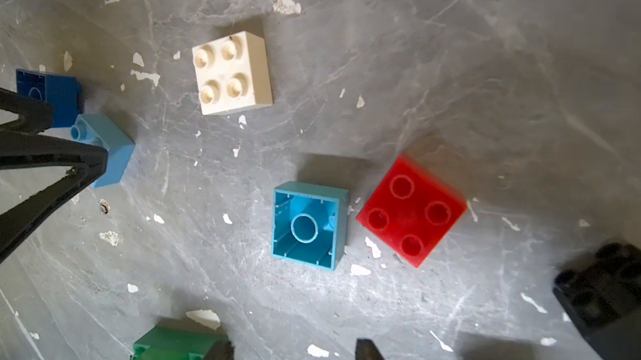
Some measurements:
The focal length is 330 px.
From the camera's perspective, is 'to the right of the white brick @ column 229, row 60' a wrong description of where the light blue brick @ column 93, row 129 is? yes
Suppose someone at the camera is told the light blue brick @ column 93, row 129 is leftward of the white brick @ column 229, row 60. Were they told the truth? yes
